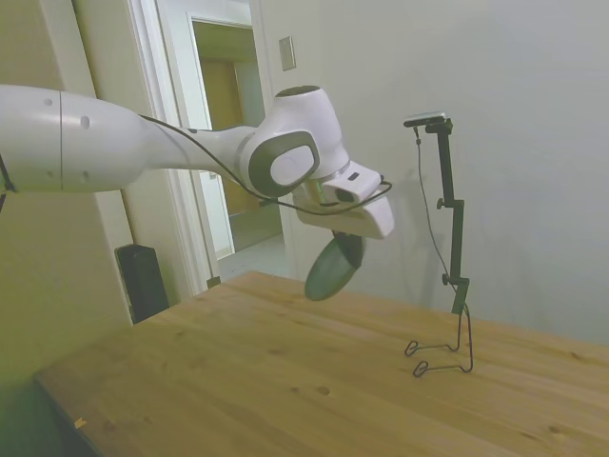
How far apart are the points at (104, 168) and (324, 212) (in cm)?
36.7
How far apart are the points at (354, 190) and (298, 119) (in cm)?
13.4
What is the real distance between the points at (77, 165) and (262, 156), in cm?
21.7
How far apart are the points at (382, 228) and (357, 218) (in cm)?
4.6
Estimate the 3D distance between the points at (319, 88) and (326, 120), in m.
0.048
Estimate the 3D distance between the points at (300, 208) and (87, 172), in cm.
38.6
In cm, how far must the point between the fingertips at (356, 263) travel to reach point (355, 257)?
3.2
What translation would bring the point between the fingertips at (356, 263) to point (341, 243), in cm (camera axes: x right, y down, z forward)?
-3.2, -4.0, -2.7
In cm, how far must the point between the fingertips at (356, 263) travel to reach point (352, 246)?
5.9
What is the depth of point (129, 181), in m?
0.442
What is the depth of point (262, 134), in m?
0.523
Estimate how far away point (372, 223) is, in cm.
59.8
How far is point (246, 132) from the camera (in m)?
0.563
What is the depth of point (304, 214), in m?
0.713
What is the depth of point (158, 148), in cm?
51.6
